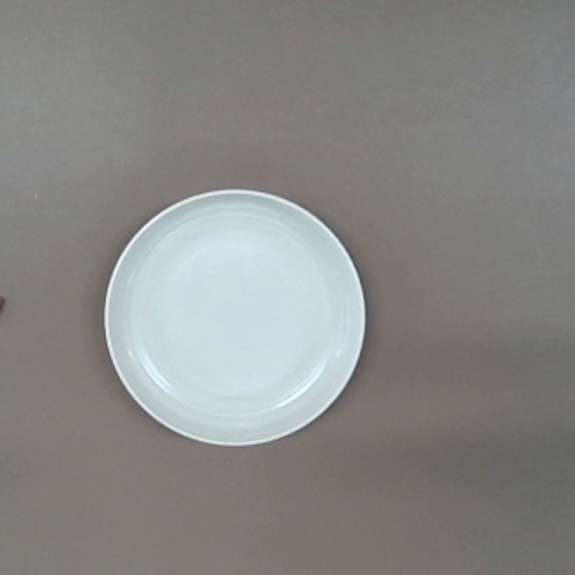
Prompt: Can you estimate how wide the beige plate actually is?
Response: about 0.200 metres

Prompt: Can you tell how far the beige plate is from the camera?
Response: about 0.543 metres

